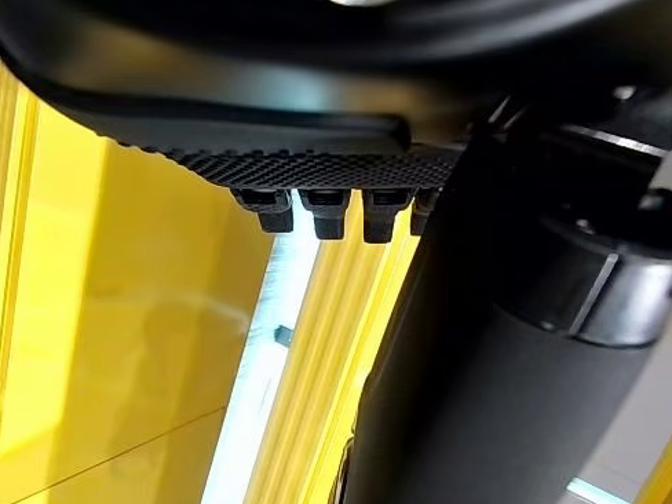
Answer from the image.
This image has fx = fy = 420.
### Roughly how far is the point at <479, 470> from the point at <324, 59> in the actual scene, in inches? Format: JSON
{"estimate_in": 2.4}

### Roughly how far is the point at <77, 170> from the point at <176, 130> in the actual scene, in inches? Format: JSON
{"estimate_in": 18.6}

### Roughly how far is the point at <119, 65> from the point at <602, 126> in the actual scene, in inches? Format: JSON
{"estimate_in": 2.3}

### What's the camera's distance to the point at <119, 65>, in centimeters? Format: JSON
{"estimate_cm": 5.2}

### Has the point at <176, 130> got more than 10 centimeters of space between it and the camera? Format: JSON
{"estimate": false}

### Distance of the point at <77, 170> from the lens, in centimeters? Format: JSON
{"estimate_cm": 45.8}

